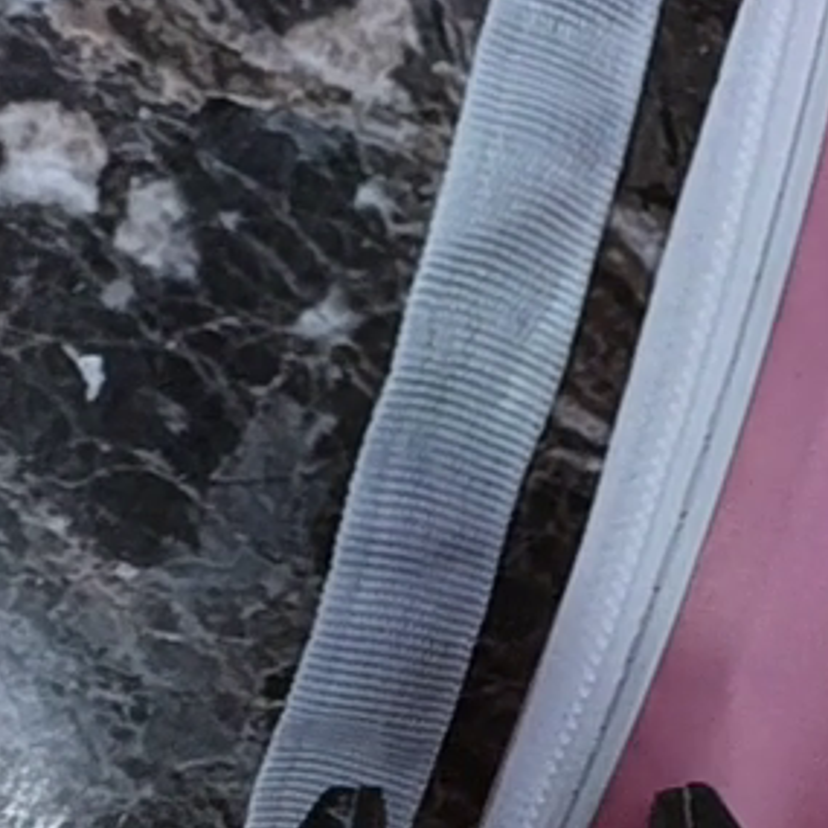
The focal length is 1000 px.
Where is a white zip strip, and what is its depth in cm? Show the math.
Location: (762, 135)
Endpoints: (650, 316), (764, 352)
Size in pixels = √((764 - 650)² + (352 - 316)²) = 120 px
Real size ≈ 1.4 cm
Depth = focal length × real size / size in pixels = 1000 × 1.4 / 120 = 11.7 cm
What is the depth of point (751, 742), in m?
0.112
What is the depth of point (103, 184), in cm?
9.5
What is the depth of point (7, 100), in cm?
9.2
